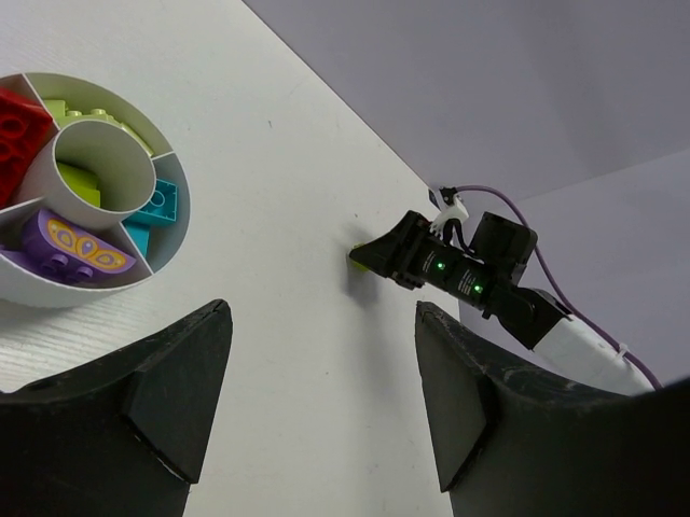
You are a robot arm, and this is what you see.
Check the distance from my fingertips to the red brick located at (19, 134). Don't use digits. Two hundred twenty-three millimetres
The dish located at (76, 294) sits on which side of the fingers, left or right? Left
Along the direction of approach, how far does the dish located at (76, 294) lie ahead of the tips? Don't use digits. Sixty-nine millimetres
